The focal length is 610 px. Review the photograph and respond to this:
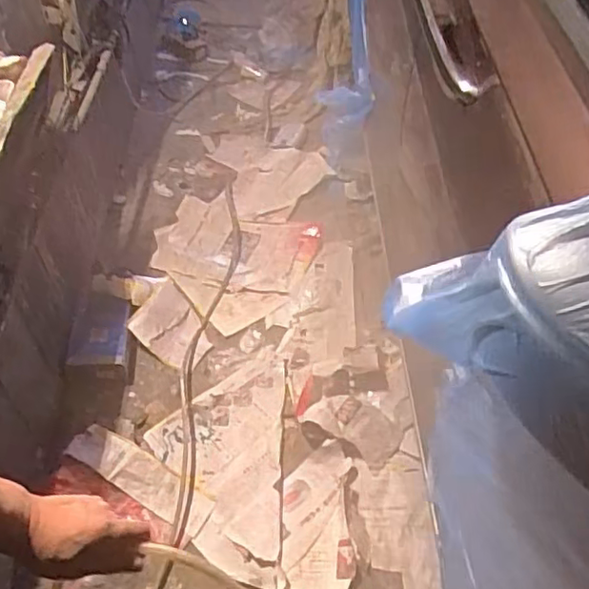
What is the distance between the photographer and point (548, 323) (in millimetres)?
338

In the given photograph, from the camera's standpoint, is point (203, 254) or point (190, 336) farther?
point (203, 254)

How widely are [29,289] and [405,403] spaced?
1.067 meters

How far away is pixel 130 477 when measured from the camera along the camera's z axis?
1553 millimetres

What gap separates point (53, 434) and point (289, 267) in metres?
0.974

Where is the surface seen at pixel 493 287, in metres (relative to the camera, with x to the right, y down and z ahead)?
(0.119, -0.004, 0.376)

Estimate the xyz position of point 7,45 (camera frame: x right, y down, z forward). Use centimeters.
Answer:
(-72.5, -62.9, 151.8)

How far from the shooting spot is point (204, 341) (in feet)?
6.309

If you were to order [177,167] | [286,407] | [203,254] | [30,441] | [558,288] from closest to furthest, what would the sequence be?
[558,288] < [30,441] < [286,407] < [203,254] < [177,167]

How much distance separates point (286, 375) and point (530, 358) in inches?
57.07

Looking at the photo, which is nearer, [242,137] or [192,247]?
[192,247]

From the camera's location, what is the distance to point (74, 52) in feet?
6.296

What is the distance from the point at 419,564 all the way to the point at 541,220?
1.273 metres

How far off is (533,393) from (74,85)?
6.323ft

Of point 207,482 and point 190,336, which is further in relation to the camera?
point 190,336

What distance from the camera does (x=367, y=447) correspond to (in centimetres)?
158.9

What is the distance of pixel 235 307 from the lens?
2.035 meters

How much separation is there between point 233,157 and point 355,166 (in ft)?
1.866

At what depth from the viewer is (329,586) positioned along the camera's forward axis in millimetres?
1400

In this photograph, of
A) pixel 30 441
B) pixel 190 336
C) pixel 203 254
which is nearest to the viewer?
pixel 30 441

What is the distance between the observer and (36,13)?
1733 millimetres

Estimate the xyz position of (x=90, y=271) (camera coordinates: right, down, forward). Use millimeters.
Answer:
(-612, -70, 1801)

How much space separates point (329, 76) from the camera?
268.6 centimetres
